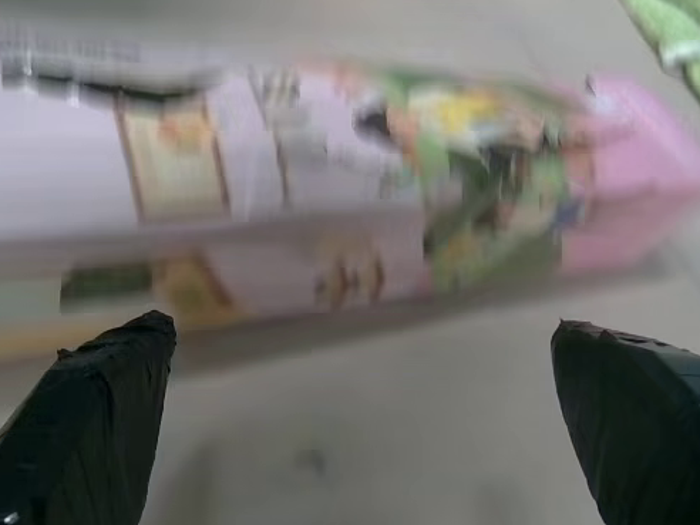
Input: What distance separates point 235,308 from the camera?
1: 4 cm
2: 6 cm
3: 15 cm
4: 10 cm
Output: 3: 15 cm
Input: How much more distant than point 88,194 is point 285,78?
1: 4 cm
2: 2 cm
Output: 1: 4 cm
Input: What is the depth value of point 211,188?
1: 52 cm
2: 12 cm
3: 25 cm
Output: 2: 12 cm
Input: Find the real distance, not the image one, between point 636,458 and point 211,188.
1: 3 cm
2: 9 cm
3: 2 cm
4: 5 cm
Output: 2: 9 cm
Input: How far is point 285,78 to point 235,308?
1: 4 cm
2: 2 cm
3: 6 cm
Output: 3: 6 cm
